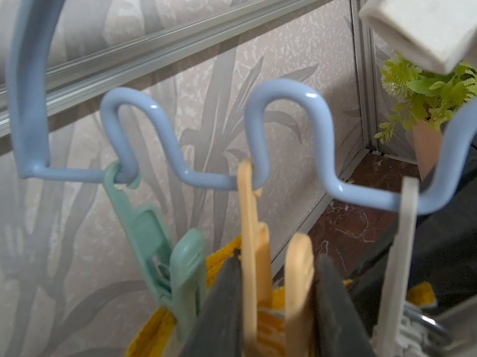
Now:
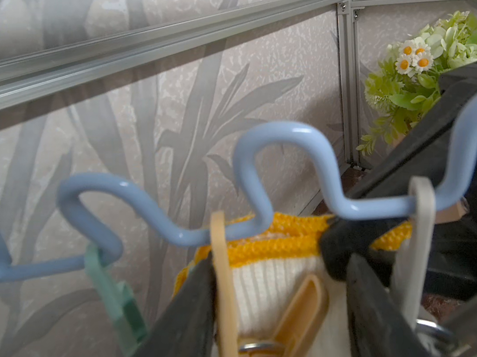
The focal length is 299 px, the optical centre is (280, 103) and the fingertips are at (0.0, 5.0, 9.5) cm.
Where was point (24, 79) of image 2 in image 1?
[51, 92]
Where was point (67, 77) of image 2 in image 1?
[91, 87]
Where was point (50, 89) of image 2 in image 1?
[76, 100]
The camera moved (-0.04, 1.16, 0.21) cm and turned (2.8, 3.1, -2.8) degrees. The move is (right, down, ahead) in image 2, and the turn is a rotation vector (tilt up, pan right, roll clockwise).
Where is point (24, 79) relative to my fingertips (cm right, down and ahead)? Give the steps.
Match in image 1: (51, 92)
Lens distortion: small
Corrected for the turn = (51, 92) rotated by (-2.8, -3.1, 2.8) degrees = (25, 94)
Parallax in y = 94 − 79 = 15 px
Pixels from centre = 94 − 103 = -9 px
Depth = (focal length × move down − pixels from centre × move ahead) ÷ parallax = (299 × 1.16 − (-9) × 0.21) ÷ 15 = (346.84 − (-1.89)) ÷ 15 = 348.73 ÷ 15 = 23.2 cm
Right of the camera ≈ -20.0 cm
Down from the camera ≈ -1.8 cm
From the fingertips = (right, down, depth) − fingertips = (-20.0, -1.8, 23.2) − (0.0, 5.0, 9.5) = (-20.0, -6.8, 13.7) cm
Between the fingers? no
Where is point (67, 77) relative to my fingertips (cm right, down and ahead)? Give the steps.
Match in image 1: (91, 87)
Lens distortion: small
Corrected for the turn = (91, 87) rotated by (-2.8, -3.1, 2.8) degrees = (69, 91)
Parallax in y = 91 − 77 = 14 px
Pixels from centre = 91 − 103 = -12 px
Depth = (focal length × move down − pixels from centre × move ahead) ÷ parallax = (299 × 1.16 − (-12) × 0.21) ÷ 14 = (346.84 − (-2.52)) ÷ 14 = 349.36 ÷ 14 = 25.0 cm
Right of the camera = (x − centre x) × depth ÷ focal length = (67 − 280) × 25.0 ÷ 299 = -17.8 cm
Down from the camera = (y − centre y) × depth ÷ focal length = (77 − 103) × 25.0 ÷ 299 = -2.2 cm
From the fingertips = (right, down, depth) − fingertips = (-17.8, -2.2, 25.0) − (0.0, 5.0, 9.5) = (-17.8, -7.2, 15.5) cm
Between the fingers? no
